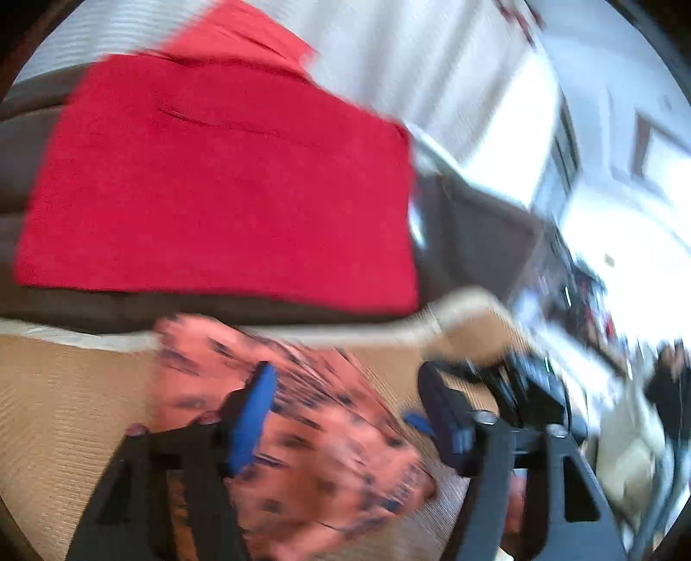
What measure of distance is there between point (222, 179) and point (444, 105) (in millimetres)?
998

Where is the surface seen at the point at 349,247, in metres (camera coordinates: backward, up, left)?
(-0.521, 0.099, -0.011)

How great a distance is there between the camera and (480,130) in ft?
3.420

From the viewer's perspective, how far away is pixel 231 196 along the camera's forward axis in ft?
1.277

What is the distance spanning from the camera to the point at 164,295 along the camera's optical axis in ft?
1.137

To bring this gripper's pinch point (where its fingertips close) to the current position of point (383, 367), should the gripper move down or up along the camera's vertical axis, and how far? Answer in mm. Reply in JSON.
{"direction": "down", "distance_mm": 79}

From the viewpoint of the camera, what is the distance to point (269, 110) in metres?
0.413

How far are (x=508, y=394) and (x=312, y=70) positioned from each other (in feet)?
3.218

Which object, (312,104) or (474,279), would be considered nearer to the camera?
(312,104)

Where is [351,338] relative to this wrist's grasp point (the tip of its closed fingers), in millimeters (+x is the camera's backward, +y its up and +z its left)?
(-338, -39, -14)

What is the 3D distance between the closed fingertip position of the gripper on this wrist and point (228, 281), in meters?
0.326

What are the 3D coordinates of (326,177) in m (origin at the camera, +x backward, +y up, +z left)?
(-0.492, 0.239, 0.035)

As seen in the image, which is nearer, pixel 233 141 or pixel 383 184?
pixel 233 141

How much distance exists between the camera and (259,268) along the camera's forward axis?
1.384ft

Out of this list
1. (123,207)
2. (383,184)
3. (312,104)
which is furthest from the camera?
(383,184)

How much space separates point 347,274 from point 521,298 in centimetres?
67.4

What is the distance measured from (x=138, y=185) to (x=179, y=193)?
0.075 meters

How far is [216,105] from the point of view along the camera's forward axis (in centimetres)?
35.4

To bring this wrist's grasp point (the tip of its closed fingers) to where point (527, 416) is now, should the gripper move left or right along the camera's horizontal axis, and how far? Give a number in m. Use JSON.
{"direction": "right", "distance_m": 0.159}

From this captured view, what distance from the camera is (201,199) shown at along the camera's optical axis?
0.362 m

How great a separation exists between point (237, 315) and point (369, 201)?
0.364 m

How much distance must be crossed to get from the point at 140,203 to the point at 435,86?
110.2 cm

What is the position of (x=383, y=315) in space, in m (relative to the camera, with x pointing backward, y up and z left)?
(-0.574, -0.040, -0.087)

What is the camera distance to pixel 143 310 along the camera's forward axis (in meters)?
0.327

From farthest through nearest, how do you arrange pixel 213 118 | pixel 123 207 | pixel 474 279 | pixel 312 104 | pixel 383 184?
pixel 474 279 → pixel 383 184 → pixel 312 104 → pixel 213 118 → pixel 123 207

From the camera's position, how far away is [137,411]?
0.623ft

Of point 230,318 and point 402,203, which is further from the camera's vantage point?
point 402,203
